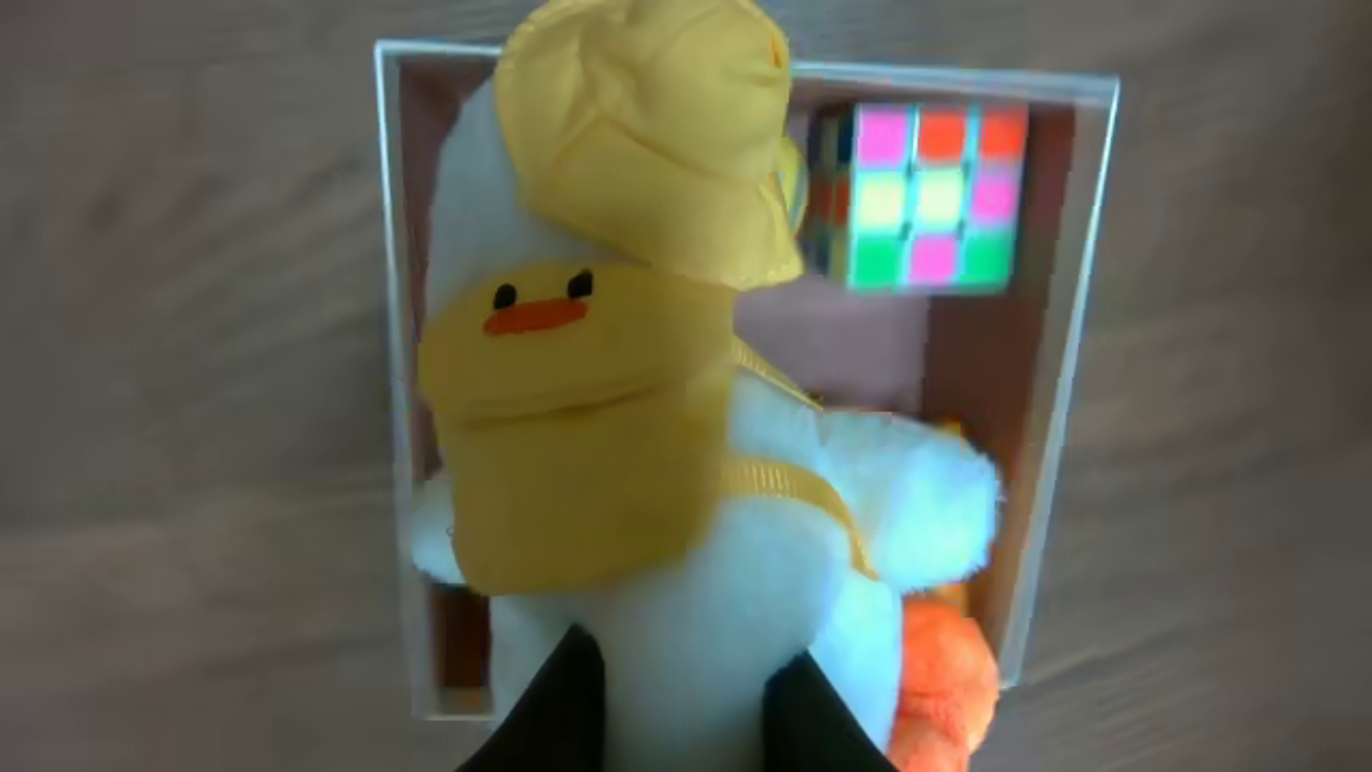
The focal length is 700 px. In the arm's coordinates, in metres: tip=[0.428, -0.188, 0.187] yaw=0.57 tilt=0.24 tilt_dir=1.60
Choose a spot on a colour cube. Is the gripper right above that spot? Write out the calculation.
Colour cube: at (916, 164)
Where the gripper would land: (682, 634)
Offset right in the picture ≈ 0.086 m
Offset up in the picture ≈ 0.072 m
Picture right, in the arm's axes = (cos(yaw), sin(yaw)) = (cos(0.57), sin(0.57)) = (0.842, 0.540)
Picture up, in the arm's axes = (-sin(yaw), cos(yaw)) = (-0.540, 0.842)
Move = offset right × picture right + offset up × picture up = 0.086 × (0.842, 0.540) + 0.072 × (-0.540, 0.842) = (0.034, 0.107) m
Goal = tip + move = (0.428, -0.188) + (0.034, 0.107) = (0.462, -0.081) m
Length of the move = √(0.034² + 0.107²) = 0.112 m
Lined up (within 0.02 m)? 0.112 ≥ 0.02, so no
